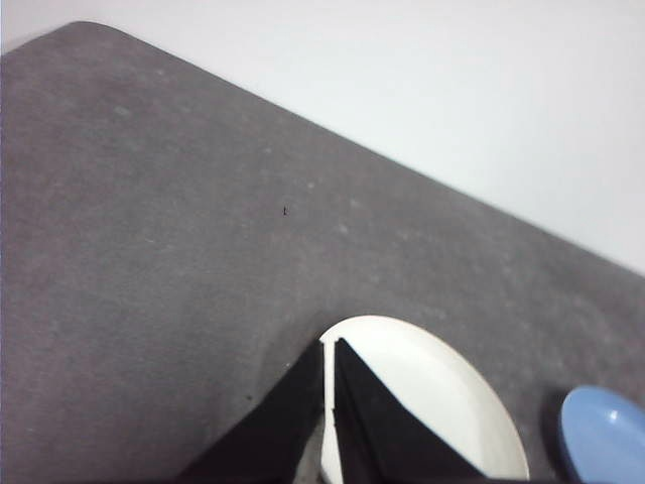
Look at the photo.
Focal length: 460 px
The lateral shift required before the jaws line up with the white plate at (433,394) is 93 millimeters right.
Relative to where the jaws point in the wrist view, the white plate at (433,394) is 205 millimeters down.
Moving straight along its axis, the tool tip reaches the level of the white plate at (433,394) after 238 millimeters.
